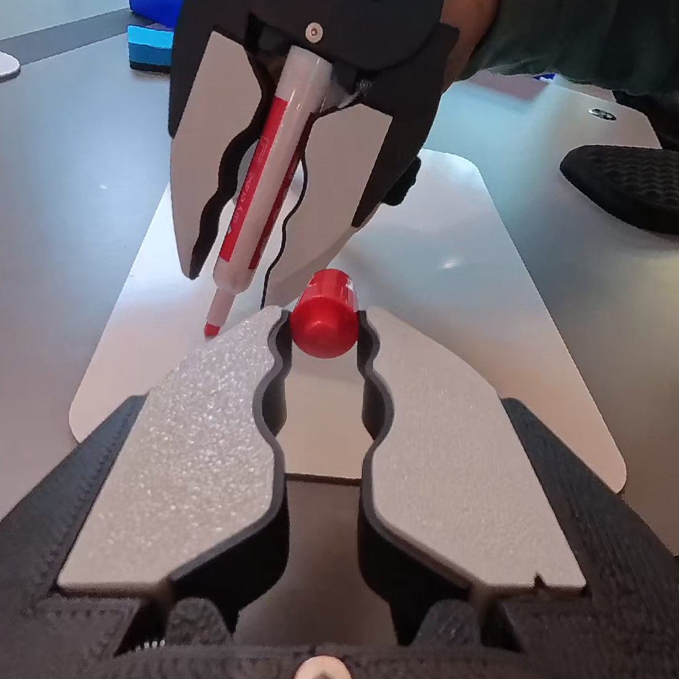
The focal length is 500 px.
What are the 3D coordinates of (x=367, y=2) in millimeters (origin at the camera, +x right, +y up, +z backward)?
(9, 110, -166)

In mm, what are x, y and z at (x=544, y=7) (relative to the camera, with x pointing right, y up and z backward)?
(97, 157, -243)

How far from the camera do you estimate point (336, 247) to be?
0.643ft

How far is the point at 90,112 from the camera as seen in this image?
1.182 feet

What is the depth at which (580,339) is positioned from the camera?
0.284 metres

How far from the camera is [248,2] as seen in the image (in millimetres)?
171

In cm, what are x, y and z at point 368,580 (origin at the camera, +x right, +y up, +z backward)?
(0.4, -3.8, -7.8)

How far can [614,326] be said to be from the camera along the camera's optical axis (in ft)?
0.983

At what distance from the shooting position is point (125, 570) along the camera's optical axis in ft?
0.208

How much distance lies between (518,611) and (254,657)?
0.032m

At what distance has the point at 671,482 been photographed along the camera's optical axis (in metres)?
0.222

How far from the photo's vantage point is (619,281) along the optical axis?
13.46 inches

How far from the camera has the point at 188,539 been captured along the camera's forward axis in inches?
2.65
